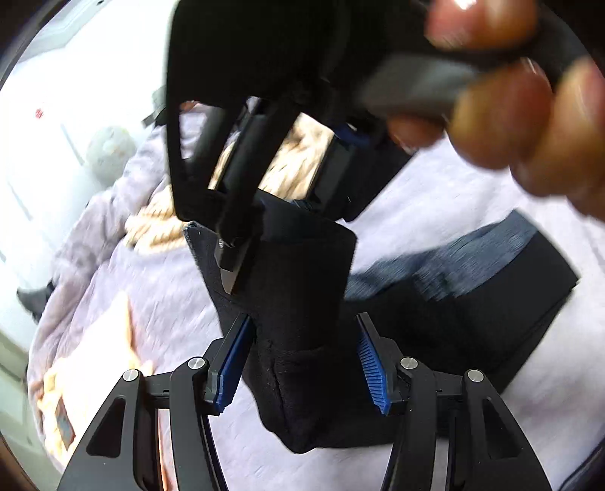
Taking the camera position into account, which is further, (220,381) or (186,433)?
(220,381)

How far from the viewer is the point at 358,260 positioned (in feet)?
0.838

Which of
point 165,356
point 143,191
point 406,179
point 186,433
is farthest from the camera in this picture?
point 143,191

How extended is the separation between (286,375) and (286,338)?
0.84 inches

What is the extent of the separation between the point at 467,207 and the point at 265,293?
324 millimetres

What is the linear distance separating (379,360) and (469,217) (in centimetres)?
29.0

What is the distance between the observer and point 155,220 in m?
0.506

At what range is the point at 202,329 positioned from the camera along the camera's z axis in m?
0.242

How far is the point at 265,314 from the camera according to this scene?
0.333ft

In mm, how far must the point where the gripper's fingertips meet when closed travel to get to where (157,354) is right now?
220

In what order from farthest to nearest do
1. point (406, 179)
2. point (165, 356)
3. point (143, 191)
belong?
1. point (143, 191)
2. point (406, 179)
3. point (165, 356)

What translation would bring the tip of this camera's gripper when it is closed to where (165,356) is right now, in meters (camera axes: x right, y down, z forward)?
(-0.164, 0.084, 0.094)

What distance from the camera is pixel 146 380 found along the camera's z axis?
6.2cm

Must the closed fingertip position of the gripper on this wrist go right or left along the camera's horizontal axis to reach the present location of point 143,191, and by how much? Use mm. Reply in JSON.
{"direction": "left", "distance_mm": 529}

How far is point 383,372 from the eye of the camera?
7.1 cm

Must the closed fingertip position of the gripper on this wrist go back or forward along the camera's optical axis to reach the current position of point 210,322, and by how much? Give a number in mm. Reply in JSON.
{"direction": "forward", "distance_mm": 116}

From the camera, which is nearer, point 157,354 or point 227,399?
point 227,399

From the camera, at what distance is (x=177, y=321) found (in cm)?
25.5

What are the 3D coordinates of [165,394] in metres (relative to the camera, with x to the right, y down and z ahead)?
(-0.046, 0.046, 0.057)

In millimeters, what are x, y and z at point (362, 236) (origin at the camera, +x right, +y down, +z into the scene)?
(72, -24, 277)

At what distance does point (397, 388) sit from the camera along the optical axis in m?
0.064

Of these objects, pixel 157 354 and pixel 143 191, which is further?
pixel 143 191

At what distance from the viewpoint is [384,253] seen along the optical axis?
253mm

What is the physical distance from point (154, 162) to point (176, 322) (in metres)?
0.725

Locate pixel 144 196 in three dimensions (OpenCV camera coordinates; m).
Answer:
(-0.518, -0.197, 0.616)

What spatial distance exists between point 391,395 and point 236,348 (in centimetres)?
6.1

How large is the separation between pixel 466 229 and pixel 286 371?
282mm
